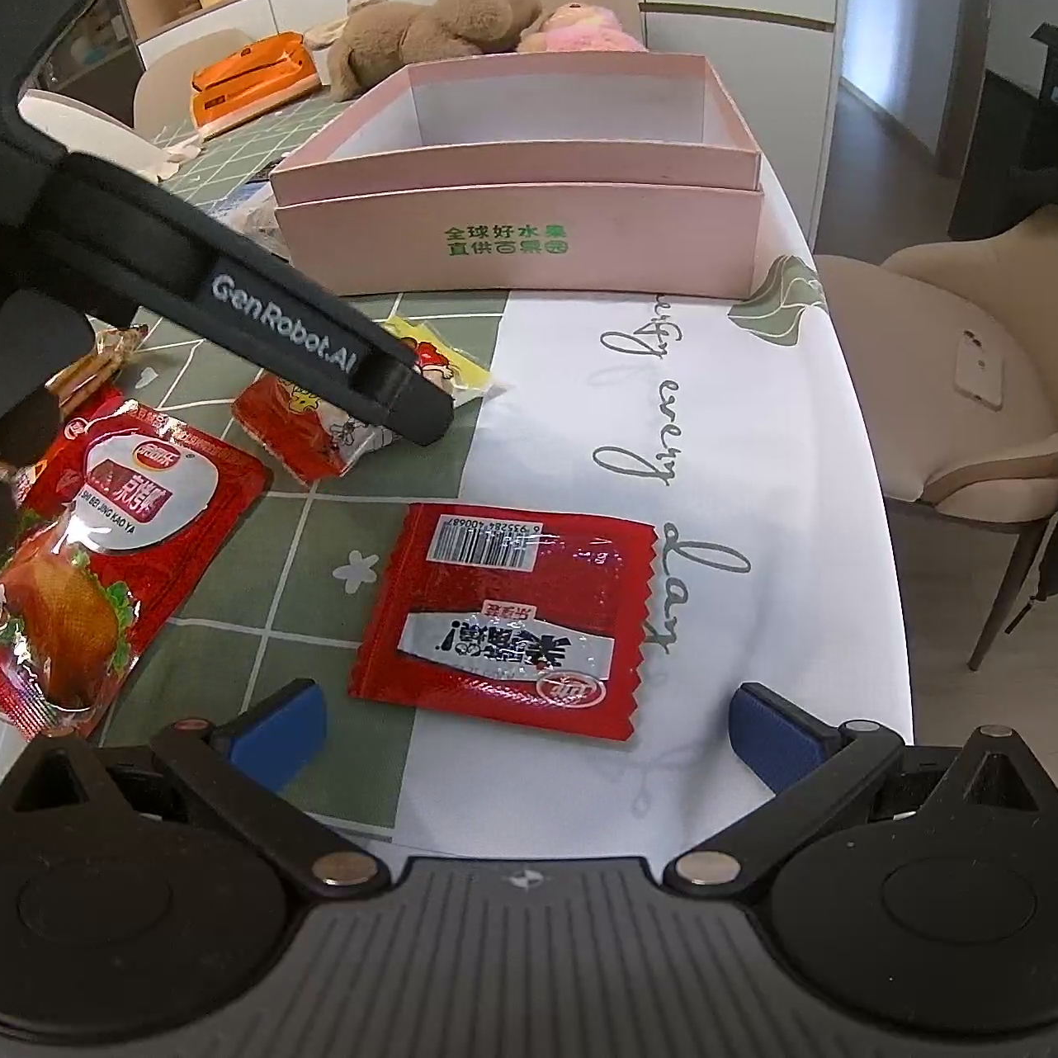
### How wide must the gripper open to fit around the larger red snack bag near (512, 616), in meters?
Looks like 0.074 m.

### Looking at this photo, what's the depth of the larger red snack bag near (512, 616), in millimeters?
Around 162 mm.

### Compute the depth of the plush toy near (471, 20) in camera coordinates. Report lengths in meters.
Roughly 0.422 m.

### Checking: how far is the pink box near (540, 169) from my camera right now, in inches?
About 8.1 in.

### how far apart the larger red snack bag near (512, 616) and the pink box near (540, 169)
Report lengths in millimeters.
About 167 mm.

